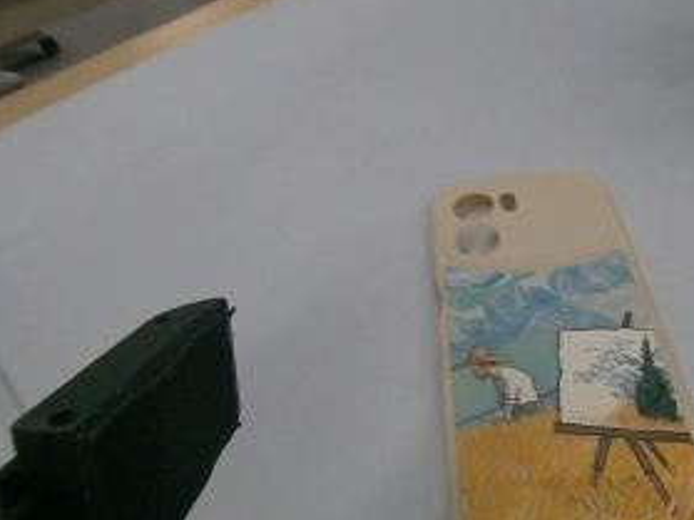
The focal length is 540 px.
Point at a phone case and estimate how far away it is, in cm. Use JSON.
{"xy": [588, 503], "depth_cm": 15.7}
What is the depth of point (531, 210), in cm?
24.1
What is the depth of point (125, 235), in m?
0.270
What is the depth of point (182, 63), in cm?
37.8
